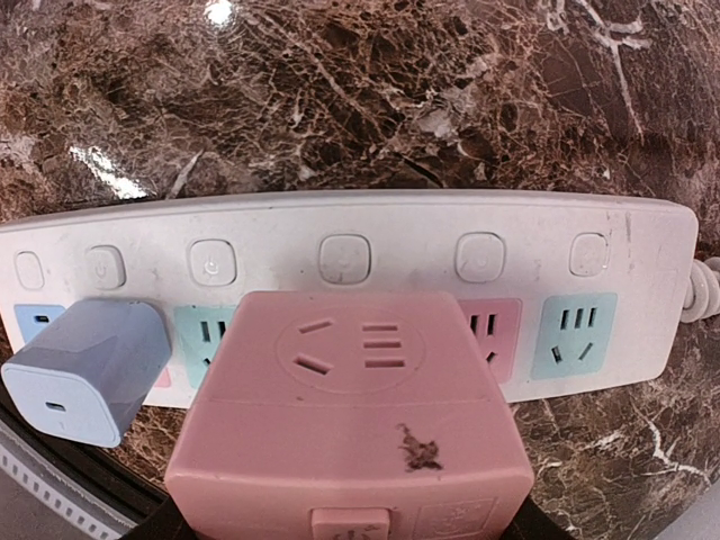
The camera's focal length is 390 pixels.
Could you figure out which of point (167, 268) and point (250, 325) is farther away? Reply in plain English.
Point (167, 268) is further away.
Could you figure out which of point (307, 28) and point (608, 399) is farther away? Reply in plain English.
Point (608, 399) is further away.
Could you figure out which of point (440, 34) and point (563, 462) is farther away? Reply in plain English.
Point (563, 462) is further away.
need distance point (563, 462) to point (612, 176)
Reply in plain English.
It comes to 16.3 centimetres.
What distance is point (612, 176) from the camera at? Reply in plain English.
I'd estimate 13.6 centimetres.
How far apart are point (250, 325) and point (440, 34) in real space, point to point? Reply in plain English.
I get 11.9 centimetres.
